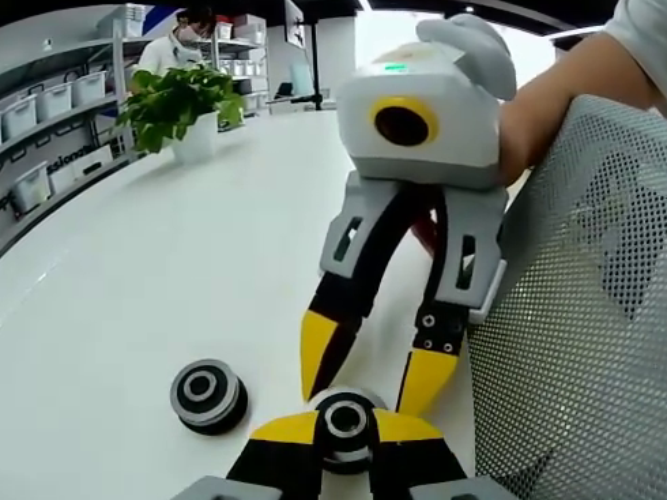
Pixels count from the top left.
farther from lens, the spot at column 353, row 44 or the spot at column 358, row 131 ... the spot at column 353, row 44
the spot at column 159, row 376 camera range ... 156 millimeters
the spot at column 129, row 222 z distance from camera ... 398 millimeters
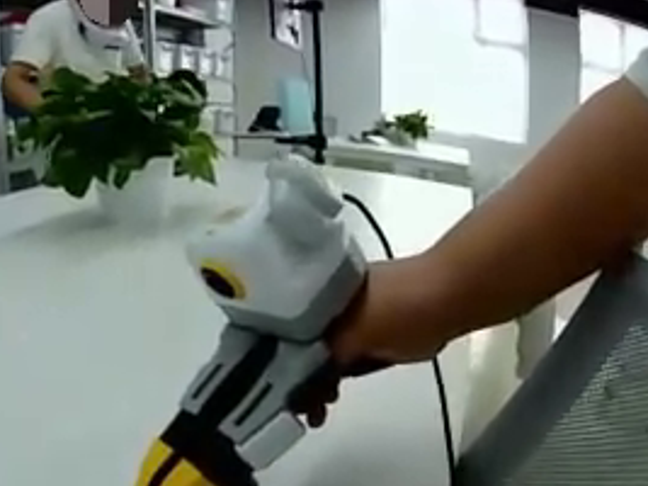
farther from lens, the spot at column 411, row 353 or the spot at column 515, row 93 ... the spot at column 515, row 93
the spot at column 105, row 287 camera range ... 595 millimeters
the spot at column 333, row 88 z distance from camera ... 5644 millimeters
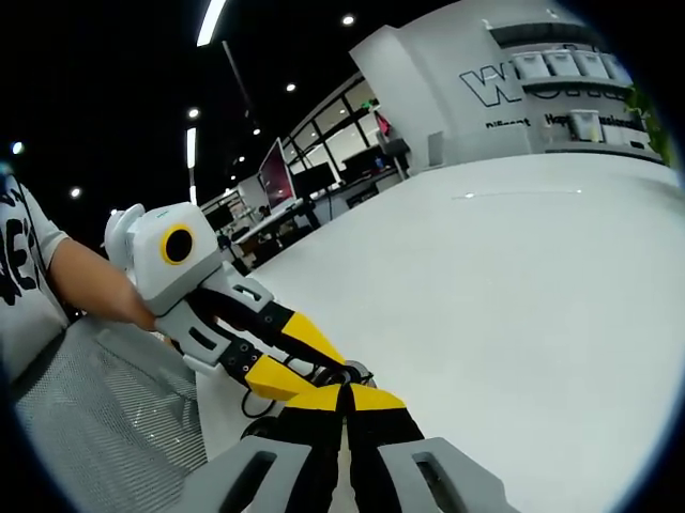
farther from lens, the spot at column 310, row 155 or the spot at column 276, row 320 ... the spot at column 310, row 155
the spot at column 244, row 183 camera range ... 4545 millimeters
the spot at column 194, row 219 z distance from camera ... 129 millimeters
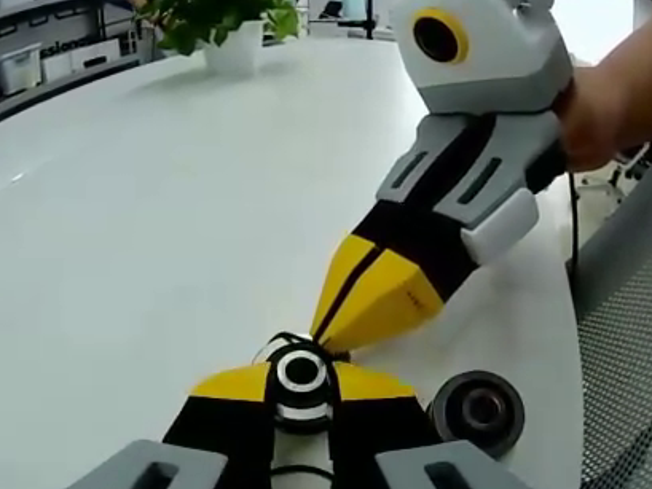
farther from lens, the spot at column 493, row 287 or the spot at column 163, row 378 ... the spot at column 493, row 287
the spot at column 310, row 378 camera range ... 125 millimeters
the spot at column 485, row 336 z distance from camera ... 163 millimeters
